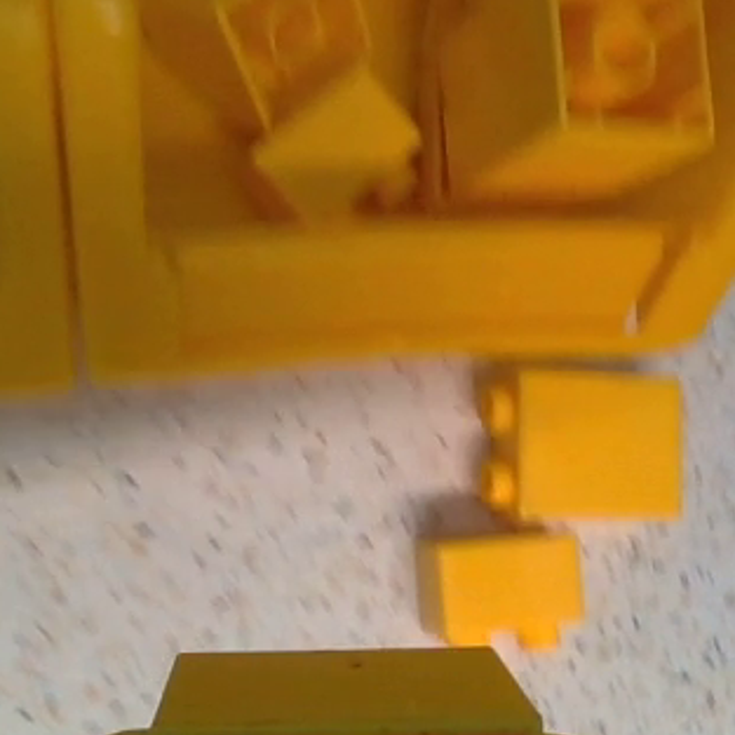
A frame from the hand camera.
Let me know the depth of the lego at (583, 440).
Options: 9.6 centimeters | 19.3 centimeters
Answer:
19.3 centimeters
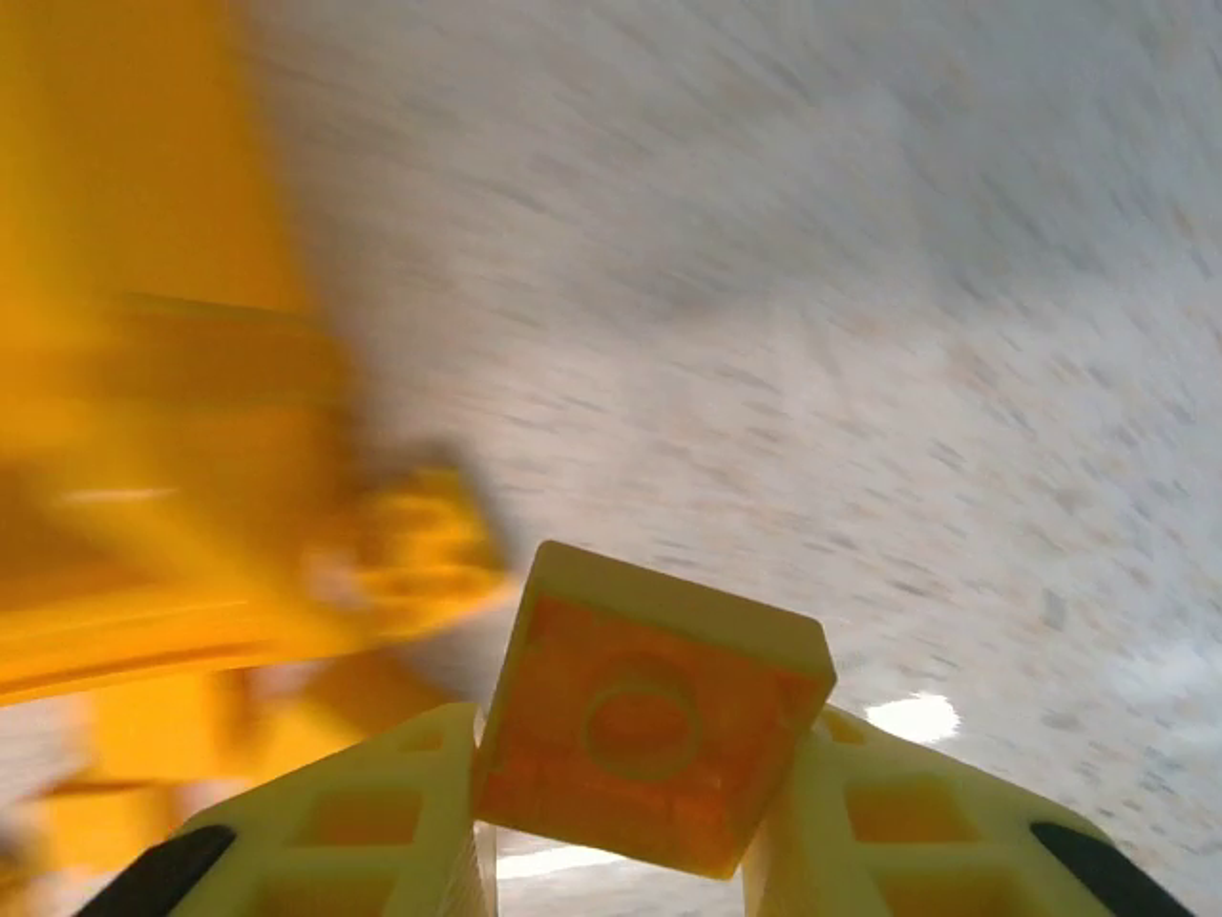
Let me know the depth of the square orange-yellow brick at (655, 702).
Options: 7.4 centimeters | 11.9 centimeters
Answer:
7.4 centimeters
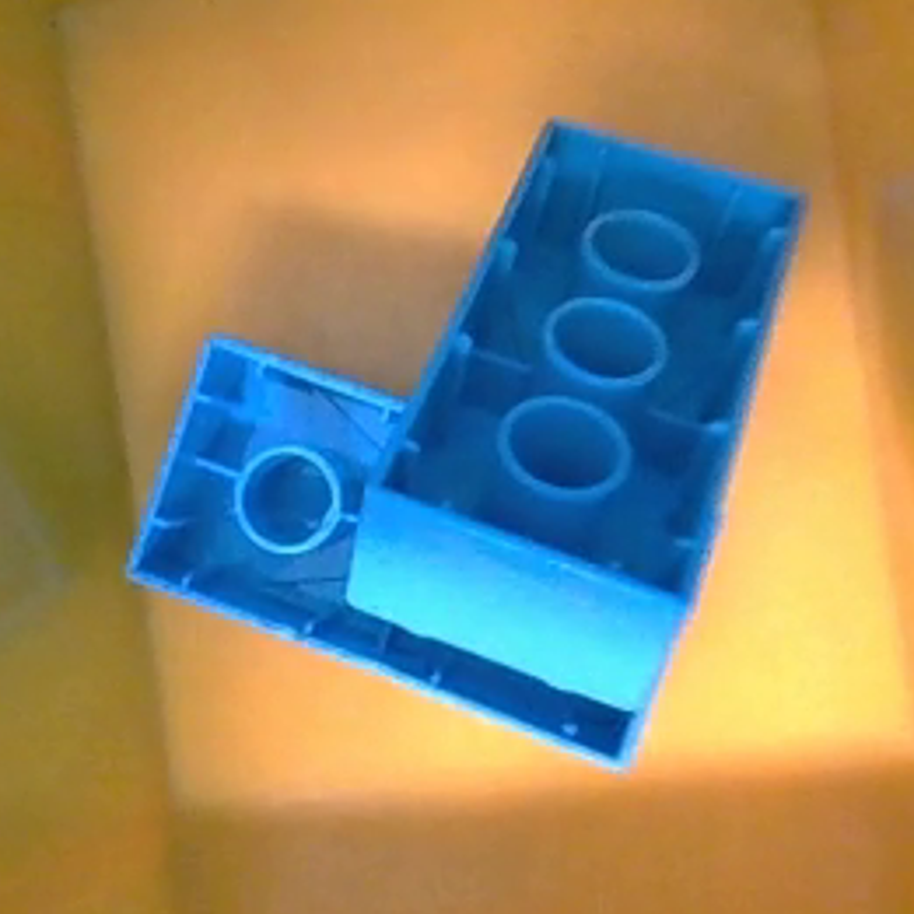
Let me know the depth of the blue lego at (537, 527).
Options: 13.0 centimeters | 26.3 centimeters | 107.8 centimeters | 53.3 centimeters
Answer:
13.0 centimeters
